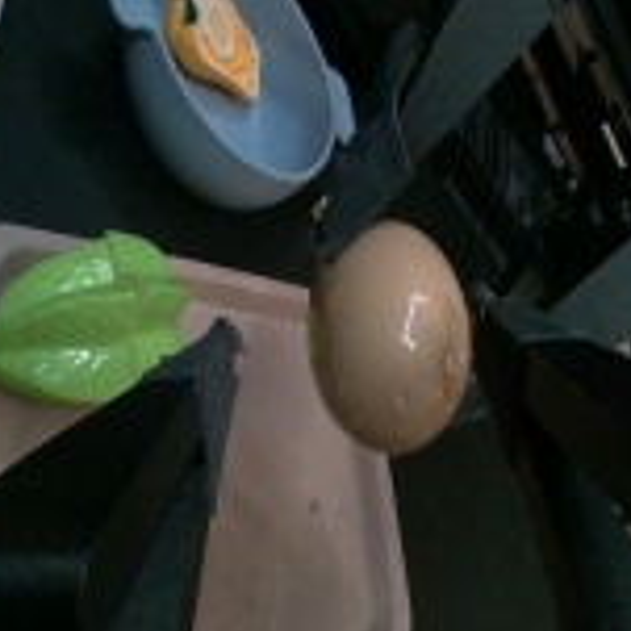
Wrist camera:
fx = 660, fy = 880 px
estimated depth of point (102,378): 24.6 centimetres.
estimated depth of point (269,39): 40.1 centimetres.
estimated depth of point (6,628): 7.3 centimetres.
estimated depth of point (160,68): 30.1 centimetres.
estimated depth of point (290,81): 40.0 centimetres.
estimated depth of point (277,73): 40.2 centimetres.
